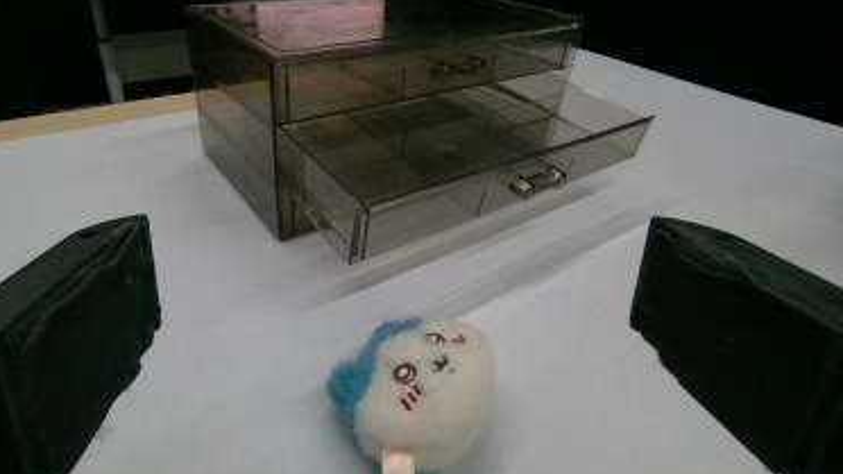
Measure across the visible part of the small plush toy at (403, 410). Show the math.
Real span ≈ 5.5 cm
Edge pixels: (351, 434), (492, 371)
Span in the image = √((492 - 351)² + (434 - 371)²) = 154 px
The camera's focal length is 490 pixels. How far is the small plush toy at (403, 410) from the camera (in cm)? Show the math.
Depth = focal length · real span / span in the image = 490 · 5.5 / 154 = 17.5 cm
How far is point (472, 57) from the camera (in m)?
0.294
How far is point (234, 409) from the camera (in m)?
0.192
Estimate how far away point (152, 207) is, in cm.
30.5
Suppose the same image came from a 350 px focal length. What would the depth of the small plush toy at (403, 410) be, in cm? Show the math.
Depth = focal length · real span / span in the image = 350 · 5.5 / 154 = 12.5 cm
